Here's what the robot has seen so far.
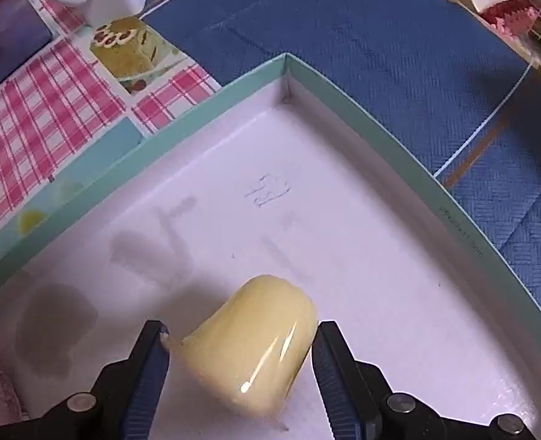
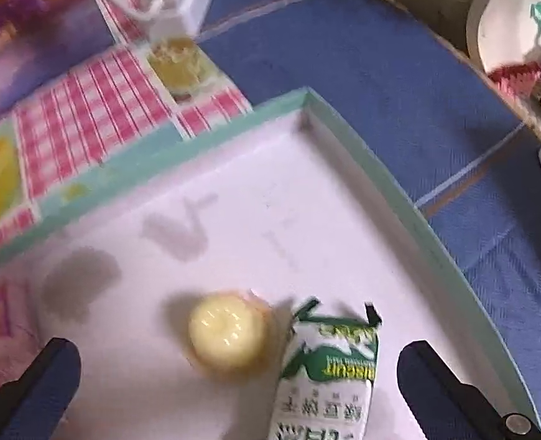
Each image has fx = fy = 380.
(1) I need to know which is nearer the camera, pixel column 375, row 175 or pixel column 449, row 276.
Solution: pixel column 449, row 276
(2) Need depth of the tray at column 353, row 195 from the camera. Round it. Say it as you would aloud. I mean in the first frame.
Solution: seventeen centimetres
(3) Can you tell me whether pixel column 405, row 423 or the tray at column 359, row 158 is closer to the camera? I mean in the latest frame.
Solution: pixel column 405, row 423
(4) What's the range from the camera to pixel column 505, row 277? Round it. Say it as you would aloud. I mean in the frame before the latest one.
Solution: thirteen centimetres
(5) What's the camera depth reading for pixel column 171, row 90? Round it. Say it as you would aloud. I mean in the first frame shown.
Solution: twenty-one centimetres
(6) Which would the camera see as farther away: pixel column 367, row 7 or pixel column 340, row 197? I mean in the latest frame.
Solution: pixel column 367, row 7
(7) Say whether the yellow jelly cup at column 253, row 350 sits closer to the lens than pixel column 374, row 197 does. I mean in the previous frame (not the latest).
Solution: yep
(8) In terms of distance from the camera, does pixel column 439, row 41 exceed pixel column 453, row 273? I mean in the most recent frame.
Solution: yep
